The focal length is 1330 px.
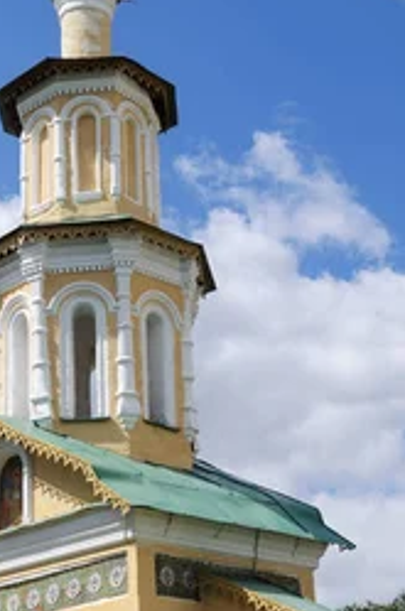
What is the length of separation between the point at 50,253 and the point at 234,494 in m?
4.37

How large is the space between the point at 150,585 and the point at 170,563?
444 mm

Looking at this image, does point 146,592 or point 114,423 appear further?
point 114,423

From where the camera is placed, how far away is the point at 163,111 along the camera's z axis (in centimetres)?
2109

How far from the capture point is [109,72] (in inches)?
789

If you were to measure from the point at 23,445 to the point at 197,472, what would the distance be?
9.45ft

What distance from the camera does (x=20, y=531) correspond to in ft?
53.0

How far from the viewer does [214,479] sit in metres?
18.0

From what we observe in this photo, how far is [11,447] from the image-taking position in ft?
55.9

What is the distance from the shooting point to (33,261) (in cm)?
1875

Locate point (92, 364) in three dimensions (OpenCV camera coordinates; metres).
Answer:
(-1.63, 0.87, 19.67)

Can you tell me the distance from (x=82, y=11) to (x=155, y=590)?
9.91m

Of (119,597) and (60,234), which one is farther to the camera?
(60,234)

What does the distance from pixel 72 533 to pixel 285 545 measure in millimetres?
2811

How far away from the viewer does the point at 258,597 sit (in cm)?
1454

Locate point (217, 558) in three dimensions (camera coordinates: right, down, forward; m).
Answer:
(0.18, 3.00, 15.65)

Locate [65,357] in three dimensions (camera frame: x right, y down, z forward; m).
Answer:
(-1.92, 0.72, 18.54)

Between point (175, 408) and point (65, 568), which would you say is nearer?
point (65, 568)

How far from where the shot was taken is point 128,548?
585 inches

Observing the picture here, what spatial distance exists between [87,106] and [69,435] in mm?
5269

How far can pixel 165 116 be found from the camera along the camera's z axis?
69.5ft
